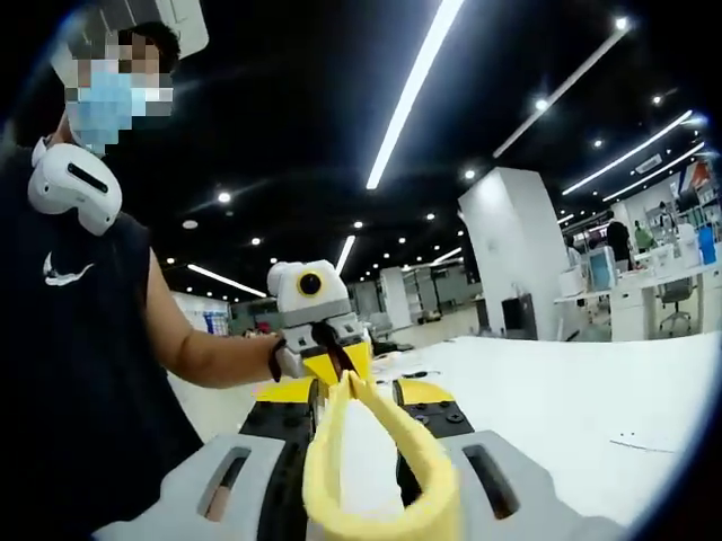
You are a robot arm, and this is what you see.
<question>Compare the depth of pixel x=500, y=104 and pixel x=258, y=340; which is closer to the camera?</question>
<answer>pixel x=258, y=340</answer>
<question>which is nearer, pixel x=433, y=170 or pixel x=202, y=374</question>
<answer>pixel x=202, y=374</answer>
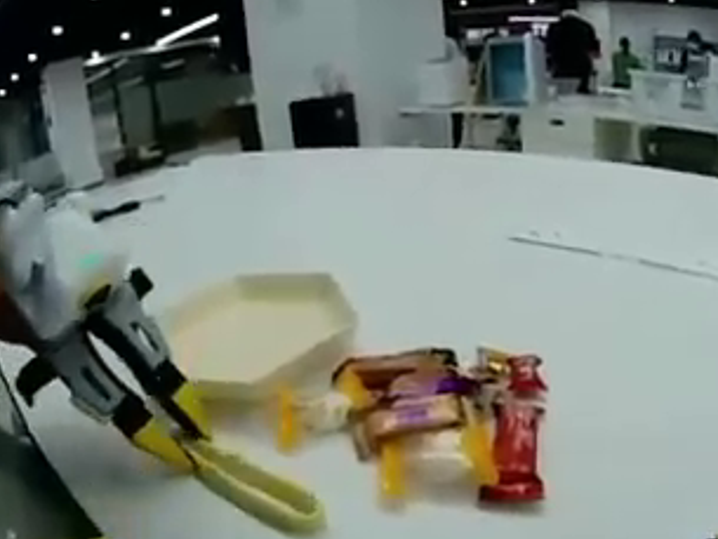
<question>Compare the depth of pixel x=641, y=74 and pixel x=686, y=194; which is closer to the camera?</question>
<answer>pixel x=686, y=194</answer>
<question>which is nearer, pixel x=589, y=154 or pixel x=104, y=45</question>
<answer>pixel x=589, y=154</answer>
